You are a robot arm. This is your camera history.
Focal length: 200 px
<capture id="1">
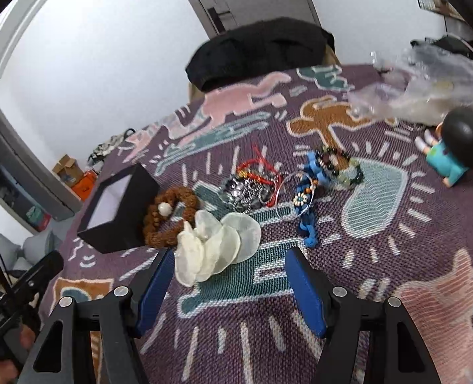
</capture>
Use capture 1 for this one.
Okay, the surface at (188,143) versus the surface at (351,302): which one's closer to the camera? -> surface at (351,302)
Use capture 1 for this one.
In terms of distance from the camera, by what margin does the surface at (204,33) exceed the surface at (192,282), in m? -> 1.038
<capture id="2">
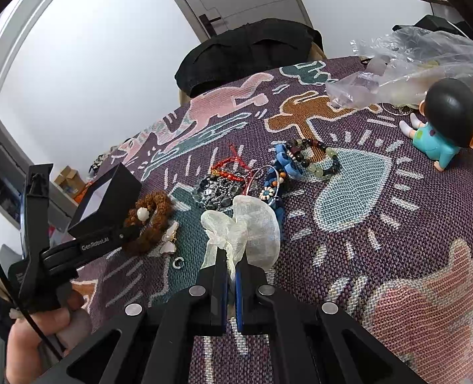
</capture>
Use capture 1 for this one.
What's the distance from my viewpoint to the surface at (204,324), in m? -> 0.152
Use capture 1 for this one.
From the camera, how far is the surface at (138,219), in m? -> 0.250
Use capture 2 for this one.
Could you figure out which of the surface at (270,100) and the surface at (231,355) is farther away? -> surface at (270,100)
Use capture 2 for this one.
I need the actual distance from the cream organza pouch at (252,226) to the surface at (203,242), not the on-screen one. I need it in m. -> 0.084
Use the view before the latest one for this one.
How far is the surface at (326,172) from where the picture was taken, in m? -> 0.189
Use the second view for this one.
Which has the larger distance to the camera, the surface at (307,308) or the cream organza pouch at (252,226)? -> cream organza pouch at (252,226)
